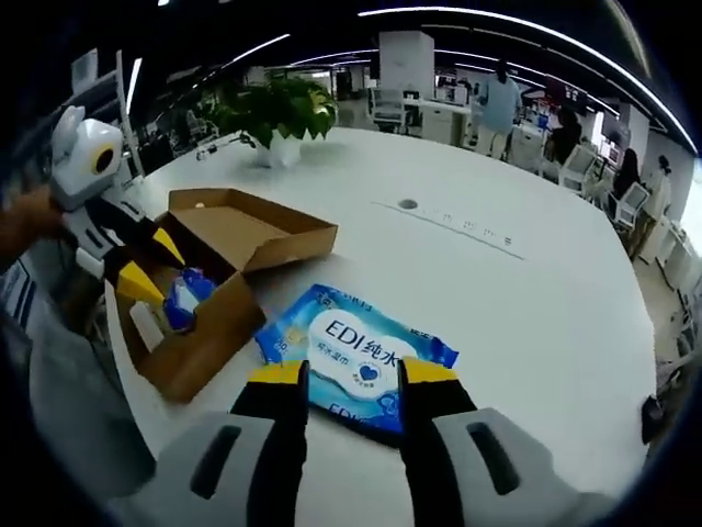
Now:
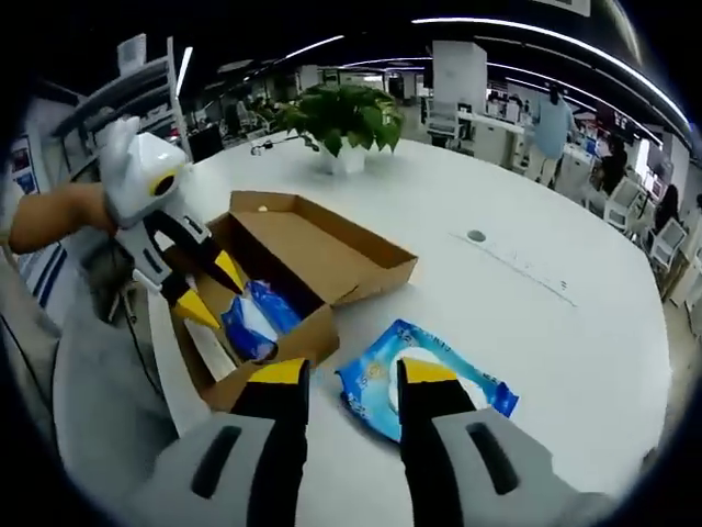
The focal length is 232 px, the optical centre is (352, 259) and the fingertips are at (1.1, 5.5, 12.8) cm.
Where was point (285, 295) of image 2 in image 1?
[214, 278]
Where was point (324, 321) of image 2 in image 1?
[236, 288]
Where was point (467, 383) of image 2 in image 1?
[394, 341]
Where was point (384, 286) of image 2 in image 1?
[301, 254]
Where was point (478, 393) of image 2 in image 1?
[410, 351]
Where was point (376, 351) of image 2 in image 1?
[294, 316]
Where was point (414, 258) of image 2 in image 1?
[332, 226]
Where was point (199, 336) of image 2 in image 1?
[136, 310]
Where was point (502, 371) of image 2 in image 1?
[433, 327]
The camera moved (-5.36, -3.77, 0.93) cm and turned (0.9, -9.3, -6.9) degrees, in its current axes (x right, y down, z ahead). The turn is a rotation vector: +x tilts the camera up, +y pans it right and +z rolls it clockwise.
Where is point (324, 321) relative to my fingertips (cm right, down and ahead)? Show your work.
Same point in image 1: (236, 288)
Lens distortion: too large to triangulate
Depth by eye ≈ 21.5 cm
Right of the camera ≈ -2.7 cm
Down from the camera ≈ 5.9 cm
Offset = (right, down, depth) - fingertips = (-2.7, 5.9, 21.5) - (1.1, 5.5, 12.8) = (-3.8, 0.4, 8.7) cm
Would closing now pinch that exact spot? no
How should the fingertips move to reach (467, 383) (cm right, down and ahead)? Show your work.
Same point in image 1: (394, 341)
Lens distortion: too large to triangulate
Depth by eye ≈ 18.7 cm
Right of the camera ≈ 11.6 cm
Down from the camera ≈ 12.5 cm
Offset = (right, down, depth) - fingertips = (11.6, 12.5, 18.7) - (1.1, 5.5, 12.8) = (10.5, 7.0, 5.9) cm
Would closing now pinch that exact spot? no
